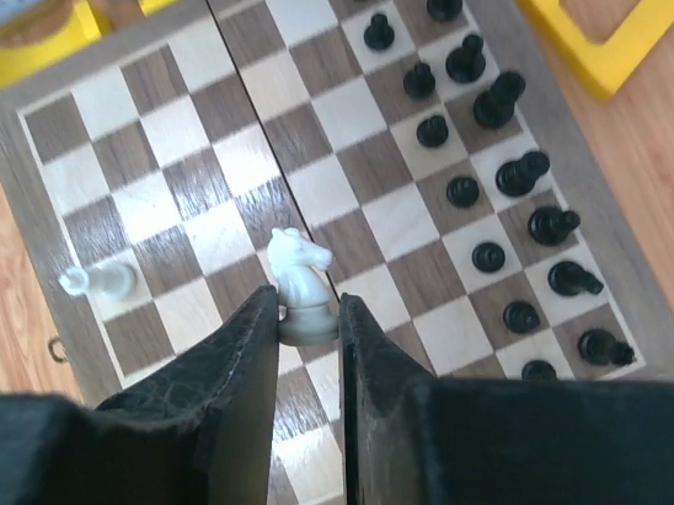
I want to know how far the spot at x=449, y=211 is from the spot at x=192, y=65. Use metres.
About 0.155 m apart.
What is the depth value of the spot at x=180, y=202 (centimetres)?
27.4 cm from the camera.
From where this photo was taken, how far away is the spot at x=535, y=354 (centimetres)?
Approximately 25.6 cm.
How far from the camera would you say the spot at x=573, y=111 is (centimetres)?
I'd say 28.4 cm.
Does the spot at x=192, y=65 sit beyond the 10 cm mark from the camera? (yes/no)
yes
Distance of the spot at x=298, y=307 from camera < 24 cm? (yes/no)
yes
